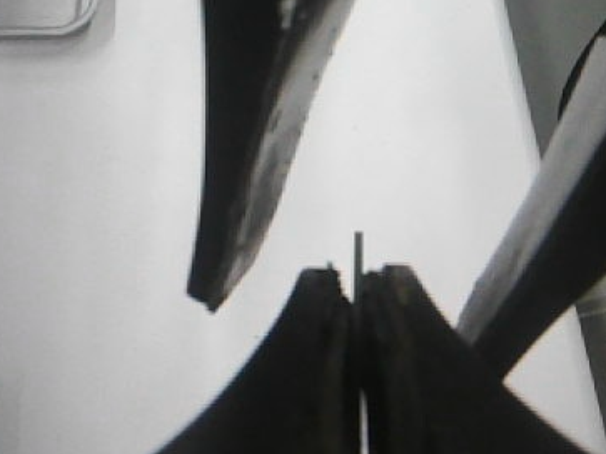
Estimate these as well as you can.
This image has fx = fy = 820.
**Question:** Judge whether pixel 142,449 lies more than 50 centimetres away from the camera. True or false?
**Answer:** False.

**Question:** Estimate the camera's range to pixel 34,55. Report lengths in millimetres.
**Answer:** 342

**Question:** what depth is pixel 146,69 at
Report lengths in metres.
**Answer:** 0.342

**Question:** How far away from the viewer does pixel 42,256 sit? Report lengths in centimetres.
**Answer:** 31.1

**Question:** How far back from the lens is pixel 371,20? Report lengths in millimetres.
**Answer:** 357

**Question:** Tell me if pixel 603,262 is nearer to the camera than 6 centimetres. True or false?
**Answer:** False.

